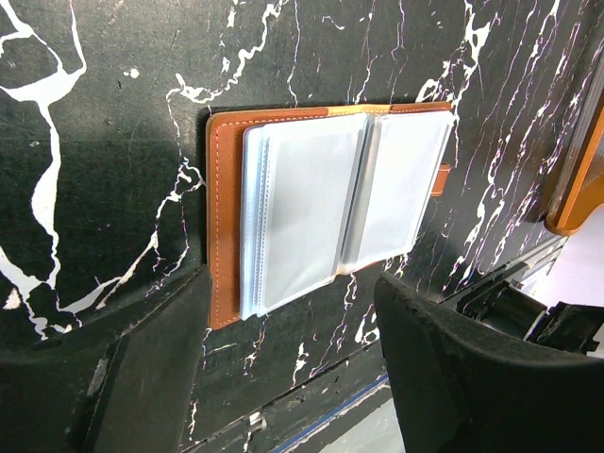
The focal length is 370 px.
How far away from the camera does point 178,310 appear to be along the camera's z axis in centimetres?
11.1

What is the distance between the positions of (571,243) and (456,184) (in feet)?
1.798

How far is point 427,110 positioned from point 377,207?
6.0cm

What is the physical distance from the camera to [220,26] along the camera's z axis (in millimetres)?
123

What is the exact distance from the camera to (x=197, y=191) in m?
0.145

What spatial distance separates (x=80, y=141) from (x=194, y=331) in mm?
72

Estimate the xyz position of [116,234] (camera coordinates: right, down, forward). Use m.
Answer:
(-0.064, 0.002, 0.132)

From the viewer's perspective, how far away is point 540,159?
39.9 cm

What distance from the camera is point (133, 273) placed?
143mm

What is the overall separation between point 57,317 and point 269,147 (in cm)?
9.9

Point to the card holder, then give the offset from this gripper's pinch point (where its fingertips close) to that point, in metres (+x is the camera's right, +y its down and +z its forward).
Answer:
[311, 202], offset (0.010, -0.031, 0.023)

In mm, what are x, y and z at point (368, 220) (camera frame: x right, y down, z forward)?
(41, -5, 208)

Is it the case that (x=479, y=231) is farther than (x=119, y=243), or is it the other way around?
(x=479, y=231)

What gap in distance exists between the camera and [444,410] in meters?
0.078

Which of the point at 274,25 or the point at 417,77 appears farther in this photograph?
the point at 417,77

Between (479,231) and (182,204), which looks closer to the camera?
(182,204)

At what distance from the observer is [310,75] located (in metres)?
0.155

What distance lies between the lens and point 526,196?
1.383 feet
